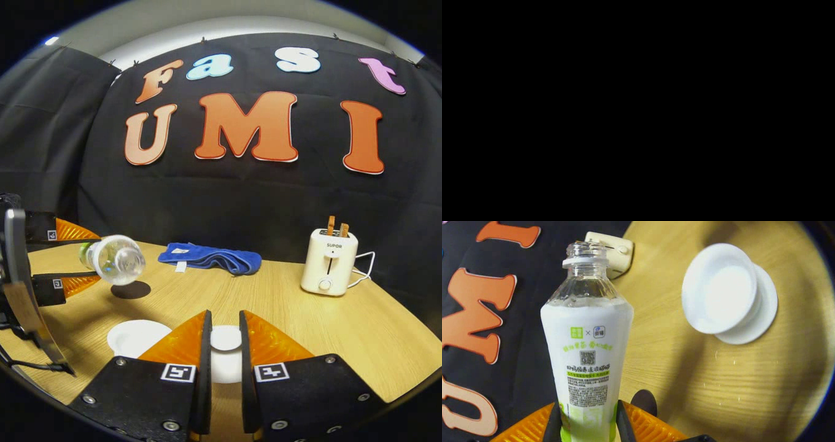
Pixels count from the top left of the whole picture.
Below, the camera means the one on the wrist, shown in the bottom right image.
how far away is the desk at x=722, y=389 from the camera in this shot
6.5 inches
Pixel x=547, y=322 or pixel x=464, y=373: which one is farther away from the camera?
Pixel x=464, y=373
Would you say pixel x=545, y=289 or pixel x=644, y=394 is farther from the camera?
Pixel x=545, y=289
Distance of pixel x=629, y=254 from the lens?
18.2 inches
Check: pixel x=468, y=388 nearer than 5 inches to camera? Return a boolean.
False
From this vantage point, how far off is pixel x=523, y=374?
17.5 inches
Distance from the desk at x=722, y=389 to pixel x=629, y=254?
18.1 inches
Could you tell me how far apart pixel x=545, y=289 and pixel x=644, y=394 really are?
19.7 inches
